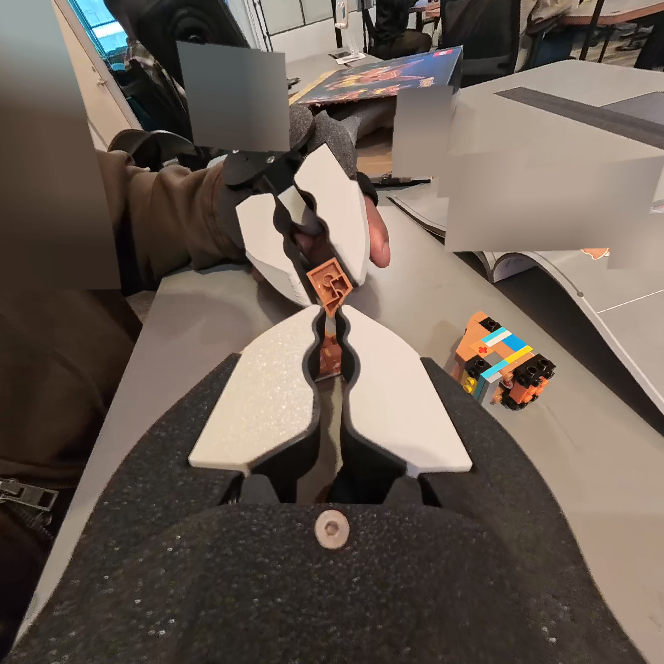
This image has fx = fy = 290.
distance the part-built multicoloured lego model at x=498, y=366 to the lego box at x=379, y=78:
0.512 m
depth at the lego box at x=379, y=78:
0.448 m
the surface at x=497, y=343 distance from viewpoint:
0.158 m
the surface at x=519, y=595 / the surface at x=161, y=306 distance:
0.335 m
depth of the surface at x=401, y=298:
0.241 m
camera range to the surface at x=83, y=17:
3.231 m
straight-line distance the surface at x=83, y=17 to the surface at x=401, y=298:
5.464 m
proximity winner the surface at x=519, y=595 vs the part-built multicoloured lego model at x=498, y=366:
The surface at x=519, y=595
